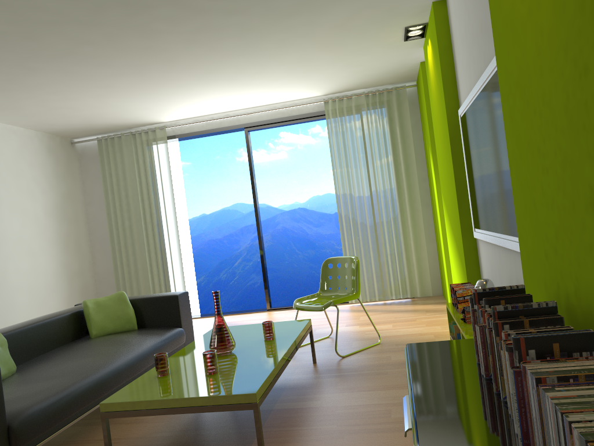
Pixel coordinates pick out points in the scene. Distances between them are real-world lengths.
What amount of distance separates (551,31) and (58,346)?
12.9 ft

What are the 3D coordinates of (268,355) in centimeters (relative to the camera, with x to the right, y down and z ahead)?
(-17, 79, 308)

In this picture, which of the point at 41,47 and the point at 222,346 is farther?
the point at 41,47

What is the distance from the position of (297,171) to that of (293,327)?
933 cm

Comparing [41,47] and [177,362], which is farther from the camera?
[41,47]

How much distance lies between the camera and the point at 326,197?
12808mm

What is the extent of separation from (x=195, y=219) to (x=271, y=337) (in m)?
9.46

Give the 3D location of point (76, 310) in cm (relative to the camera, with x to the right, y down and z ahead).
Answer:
(-184, 74, 431)

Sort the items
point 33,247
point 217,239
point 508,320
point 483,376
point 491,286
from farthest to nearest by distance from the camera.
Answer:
point 217,239 > point 33,247 > point 491,286 > point 483,376 > point 508,320

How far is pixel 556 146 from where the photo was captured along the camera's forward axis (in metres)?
1.51

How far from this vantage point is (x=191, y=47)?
4207 millimetres

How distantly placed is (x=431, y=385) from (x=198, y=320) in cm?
556

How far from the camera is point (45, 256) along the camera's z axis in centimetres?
624

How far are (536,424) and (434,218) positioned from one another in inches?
211

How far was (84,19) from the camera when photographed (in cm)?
344

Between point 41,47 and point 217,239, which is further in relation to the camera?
point 217,239

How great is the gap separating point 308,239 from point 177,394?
10.4 metres

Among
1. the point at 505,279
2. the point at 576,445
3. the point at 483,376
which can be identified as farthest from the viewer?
the point at 505,279

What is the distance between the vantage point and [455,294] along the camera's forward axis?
3478mm

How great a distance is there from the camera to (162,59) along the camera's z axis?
439cm

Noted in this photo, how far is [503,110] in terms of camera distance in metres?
2.09

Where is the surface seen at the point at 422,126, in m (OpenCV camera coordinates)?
(1.52, -1.16, 6.22)

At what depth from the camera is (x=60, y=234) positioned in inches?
258
